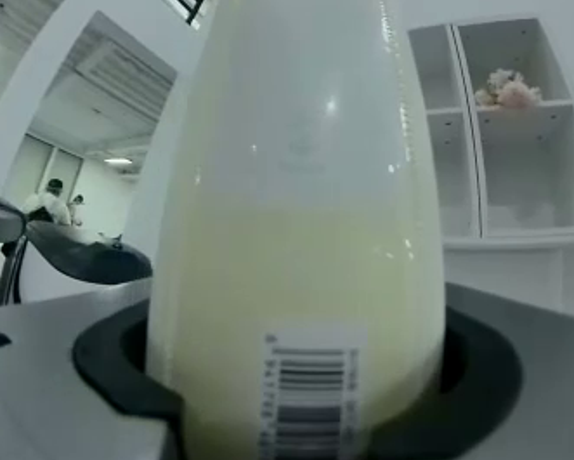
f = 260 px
depth from camera for the shelf at <519, 160>
Report lengths in inches.
23.4
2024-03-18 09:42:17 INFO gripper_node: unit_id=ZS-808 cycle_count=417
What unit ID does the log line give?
The log line gives the unit ID as ZS-808.
From where this photo was taken, how far away is the point at <300, 141> in inches?
2.3
whats closer to the camera the point at <491, 44> or the point at <153, 177>
point at <491, 44>
Give the depth of the point at <351, 19> relative to the camera. Report lengths in inches.
2.4
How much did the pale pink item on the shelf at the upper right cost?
The photo doesn't show what it cost, so I can't tell.
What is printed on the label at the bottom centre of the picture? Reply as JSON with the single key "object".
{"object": "barcode"}
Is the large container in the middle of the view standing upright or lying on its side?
Standing upright
